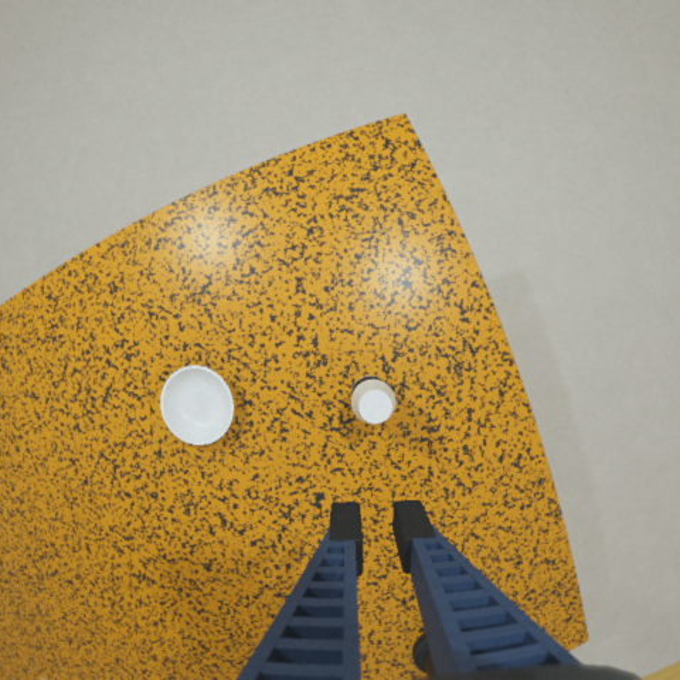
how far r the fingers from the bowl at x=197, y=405 My estimate: 39.5 cm.
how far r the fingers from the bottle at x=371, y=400 My estimate: 23.4 cm.
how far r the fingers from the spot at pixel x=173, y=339 My estimate: 42.2 cm.
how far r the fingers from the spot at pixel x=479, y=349 My estimate: 38.0 cm.
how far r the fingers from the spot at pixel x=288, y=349 My estimate: 36.1 cm.
